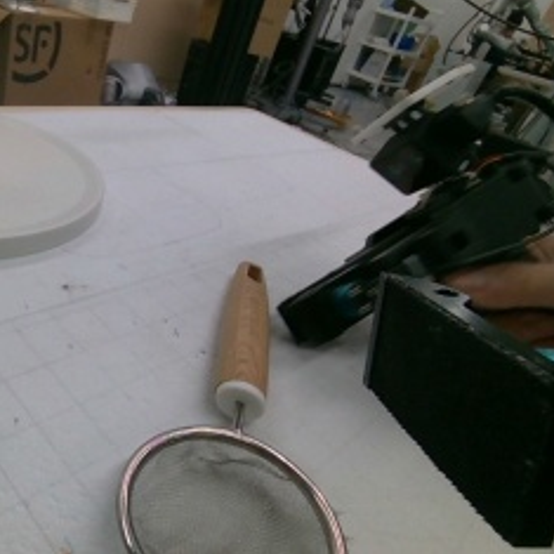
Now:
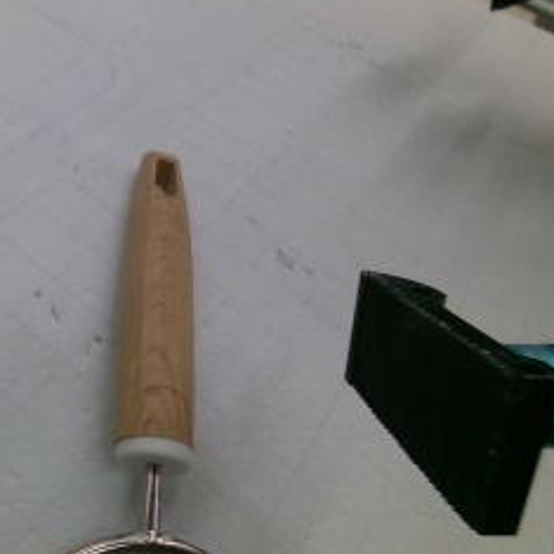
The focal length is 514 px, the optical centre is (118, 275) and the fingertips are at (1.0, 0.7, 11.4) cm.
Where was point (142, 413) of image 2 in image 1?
[235, 370]
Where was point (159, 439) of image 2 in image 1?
[246, 383]
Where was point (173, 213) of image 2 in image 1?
[258, 289]
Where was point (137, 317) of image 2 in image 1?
[234, 330]
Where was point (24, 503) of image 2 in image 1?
[153, 417]
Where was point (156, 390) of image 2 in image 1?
[244, 361]
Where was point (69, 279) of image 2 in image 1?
[186, 318]
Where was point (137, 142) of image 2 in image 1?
[234, 260]
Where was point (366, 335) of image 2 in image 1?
[387, 339]
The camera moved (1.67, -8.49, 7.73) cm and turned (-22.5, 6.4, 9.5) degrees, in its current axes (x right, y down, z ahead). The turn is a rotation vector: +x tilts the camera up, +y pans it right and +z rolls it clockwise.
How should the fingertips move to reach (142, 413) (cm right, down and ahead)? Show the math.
Match in image 1: (235, 370)
Lens distortion: small
With the camera's turn undone = (235, 370) rotated by (22.5, -6.4, -9.5) degrees = (173, 150)
Shift in y = 150 - 413 = -263 px
Pixels from centre = 150 - 275 = -125 px
Depth = (focal length * move down - pixels from centre * move ahead) / shift = (514 * (-8.49) - (-125) * 7.73) / (-263) = (-4363.86 - (-966.25)) / (-263) = -3397.61 / (-263) = 12.9 cm
Right of the camera = (x - centre x) * depth / focal length = (142 - 118) * 12.9 / 514 = 0.6 cm
Down from the camera = (y - centre y) * depth / focal length = (413 - 275) * 12.9 / 514 = 3.5 cm
Offset = (right, down, depth) - fingertips = (0.6, 3.5, 12.9) - (1.0, 0.7, 11.4) = (-0.4, 2.8, 1.5) cm
Would the fingertips close on that exact spot? no
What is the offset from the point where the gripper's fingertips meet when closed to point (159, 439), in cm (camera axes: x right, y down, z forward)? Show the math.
Match in image 1: (246, 383)
Lens distortion: small
With the camera's turn undone = (246, 383) rotated by (22.5, -6.4, -9.5) degrees = (185, 161)
Shift in y = 161 - 439 = -278 px
Pixels from centre = 161 - 275 = -114 px
Depth = (focal length * move down - pixels from centre * move ahead) / shift = (514 * (-8.49) - (-114) * 7.73) / (-278) = (-4363.86 - (-881.22)) / (-278) = -3482.64 / (-278) = 12.5 cm
Right of the camera = (x - centre x) * depth / focal length = (159 - 118) * 12.5 / 514 = 1.0 cm
Down from the camera = (y - centre y) * depth / focal length = (439 - 275) * 12.5 / 514 = 4.0 cm
Offset = (right, down, depth) - fingertips = (1.0, 4.0, 12.5) - (1.0, 0.7, 11.4) = (0.0, 3.3, 1.1) cm
Would the fingertips close on that exact spot? no
